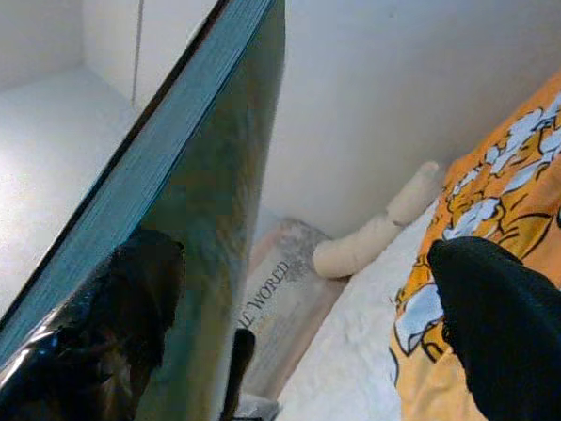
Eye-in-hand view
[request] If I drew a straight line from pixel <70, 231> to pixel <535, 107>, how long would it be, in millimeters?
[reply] 1043 millimeters or so.
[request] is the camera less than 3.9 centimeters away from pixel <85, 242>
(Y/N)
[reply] N
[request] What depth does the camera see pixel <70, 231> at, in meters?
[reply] Somewhere near 0.100 meters.
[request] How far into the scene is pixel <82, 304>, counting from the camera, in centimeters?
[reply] Looks like 6.5 centimeters.
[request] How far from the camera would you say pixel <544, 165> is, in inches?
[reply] The camera is 25.9 inches from pixel <544, 165>.
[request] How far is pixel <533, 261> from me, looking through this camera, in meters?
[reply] I'd say 0.509 meters.
